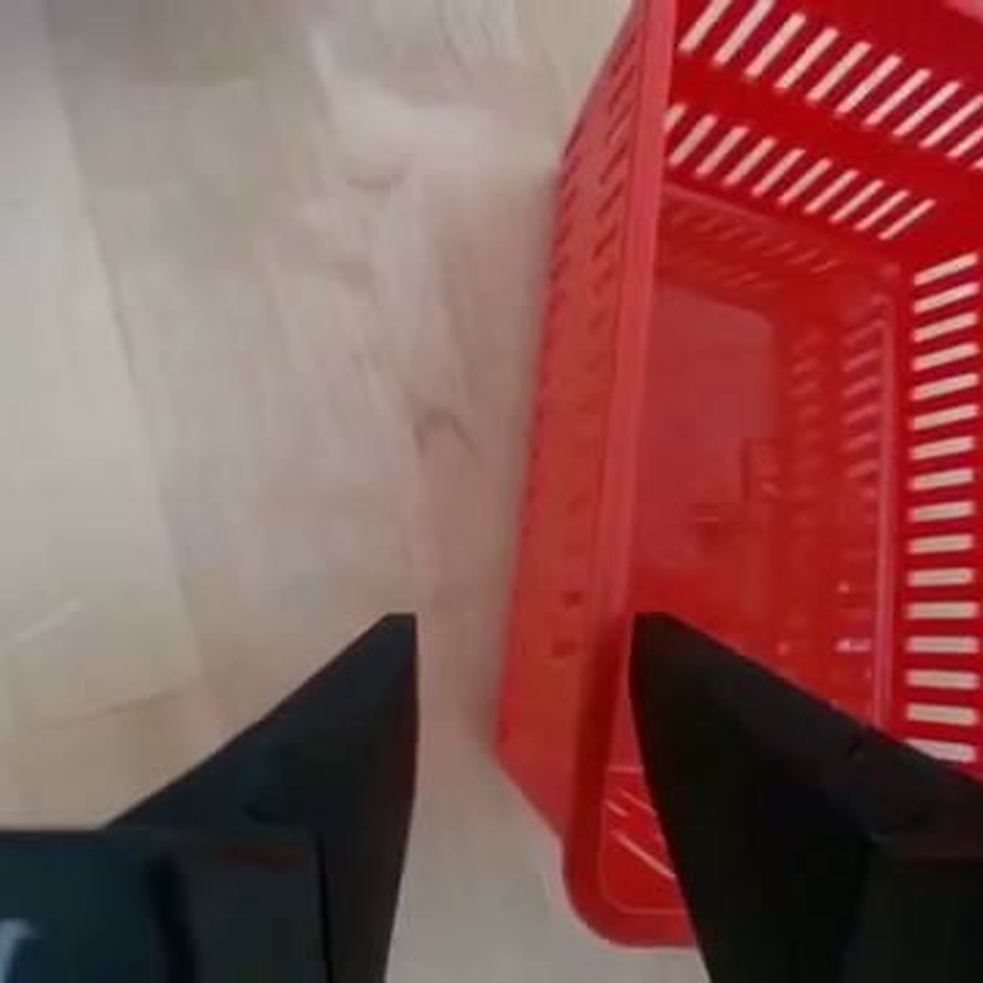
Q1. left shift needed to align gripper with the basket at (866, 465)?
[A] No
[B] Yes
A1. [A]

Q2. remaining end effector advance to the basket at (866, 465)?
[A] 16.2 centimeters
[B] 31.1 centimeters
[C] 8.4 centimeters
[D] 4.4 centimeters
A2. [C]

